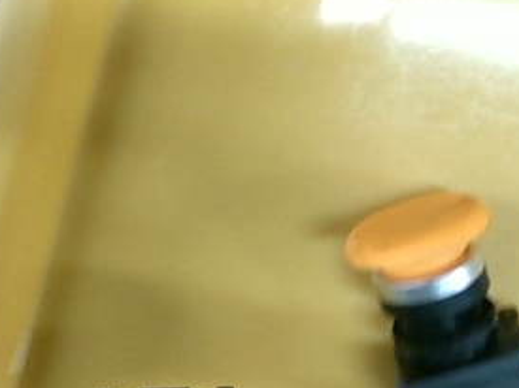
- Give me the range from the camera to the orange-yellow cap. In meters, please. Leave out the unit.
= 0.184
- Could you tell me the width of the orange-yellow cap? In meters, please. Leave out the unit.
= 0.039
